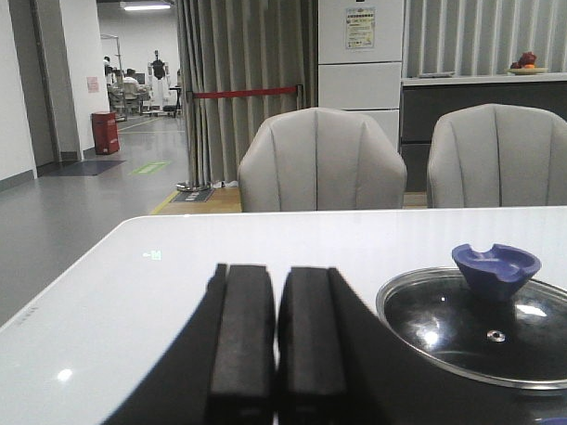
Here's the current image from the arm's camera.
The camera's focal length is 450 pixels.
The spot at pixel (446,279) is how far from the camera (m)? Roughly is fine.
Approximately 0.43 metres.
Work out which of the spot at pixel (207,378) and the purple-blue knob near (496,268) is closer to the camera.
The spot at pixel (207,378).
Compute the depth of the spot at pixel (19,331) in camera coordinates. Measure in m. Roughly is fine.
Approximately 0.53 metres.
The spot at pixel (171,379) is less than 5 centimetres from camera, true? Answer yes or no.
No.
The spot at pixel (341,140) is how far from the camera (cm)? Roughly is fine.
Approximately 138 centimetres.
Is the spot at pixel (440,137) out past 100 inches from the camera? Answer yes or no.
No.
